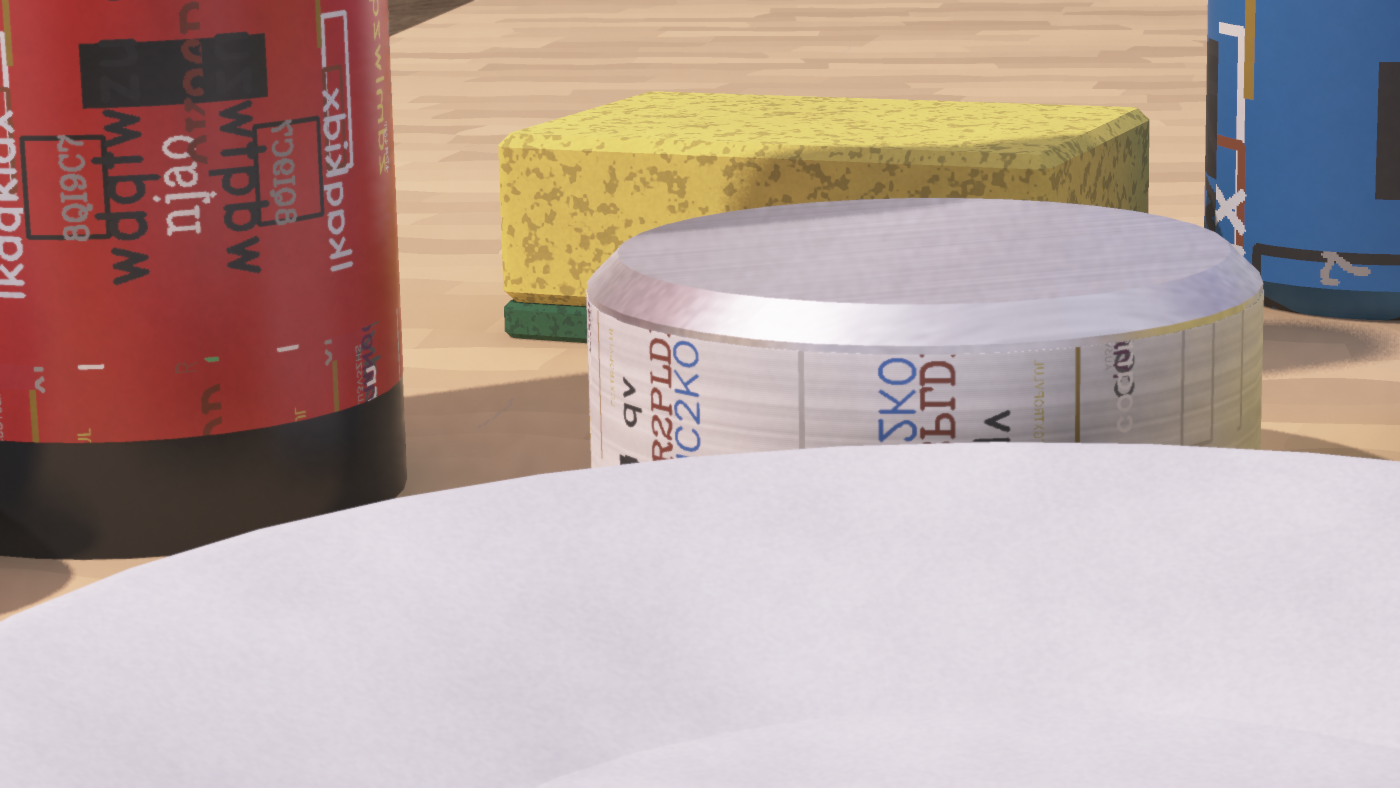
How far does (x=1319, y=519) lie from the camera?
1.062 ft

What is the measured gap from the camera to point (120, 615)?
0.947 feet

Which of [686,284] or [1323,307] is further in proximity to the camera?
[1323,307]

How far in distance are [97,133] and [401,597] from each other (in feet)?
0.299

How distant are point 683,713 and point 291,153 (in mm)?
111

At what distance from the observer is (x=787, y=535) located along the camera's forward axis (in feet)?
1.073

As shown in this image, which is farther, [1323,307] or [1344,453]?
[1323,307]

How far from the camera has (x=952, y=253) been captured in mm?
380

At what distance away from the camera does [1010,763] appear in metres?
0.289

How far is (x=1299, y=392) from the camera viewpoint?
45.8 centimetres

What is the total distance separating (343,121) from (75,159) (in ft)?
0.116

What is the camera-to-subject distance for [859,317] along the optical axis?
1.145ft

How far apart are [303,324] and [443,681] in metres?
0.098

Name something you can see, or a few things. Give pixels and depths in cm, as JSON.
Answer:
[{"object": "can", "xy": [922, 330], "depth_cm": 34.7}]

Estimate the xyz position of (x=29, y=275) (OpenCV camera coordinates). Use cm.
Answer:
(-8.2, -1.4, 37.3)

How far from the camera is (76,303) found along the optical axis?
0.373 meters

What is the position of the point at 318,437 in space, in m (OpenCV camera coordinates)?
(-0.049, 0.006, 0.389)

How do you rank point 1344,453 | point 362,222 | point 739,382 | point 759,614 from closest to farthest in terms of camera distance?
point 759,614
point 739,382
point 362,222
point 1344,453
